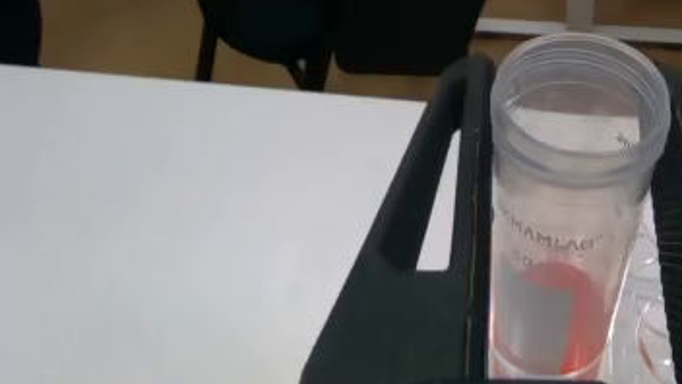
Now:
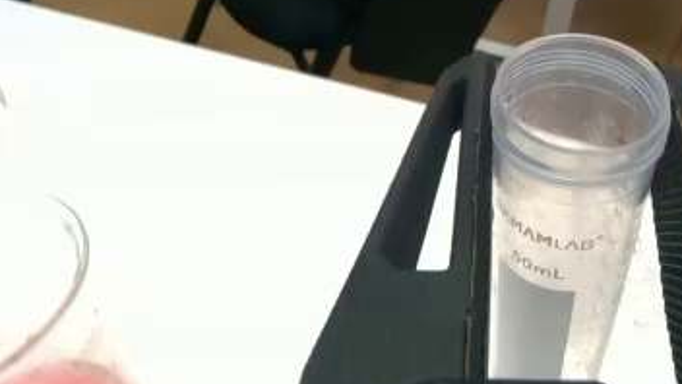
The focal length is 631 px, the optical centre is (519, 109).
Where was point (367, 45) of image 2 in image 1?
[350, 46]
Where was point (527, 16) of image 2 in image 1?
out of view
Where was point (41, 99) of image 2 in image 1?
out of view
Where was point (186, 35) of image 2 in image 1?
[197, 68]
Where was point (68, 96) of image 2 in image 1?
out of view
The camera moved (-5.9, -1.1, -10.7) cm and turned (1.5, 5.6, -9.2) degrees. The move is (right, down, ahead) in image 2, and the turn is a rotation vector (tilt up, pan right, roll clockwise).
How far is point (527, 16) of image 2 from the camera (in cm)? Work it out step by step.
Same point in image 1: out of view, so can't triangulate
Depth ≈ 198.0 cm
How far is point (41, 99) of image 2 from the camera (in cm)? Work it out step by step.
Same point in image 1: out of view, so can't triangulate
Depth ≈ 37.0 cm
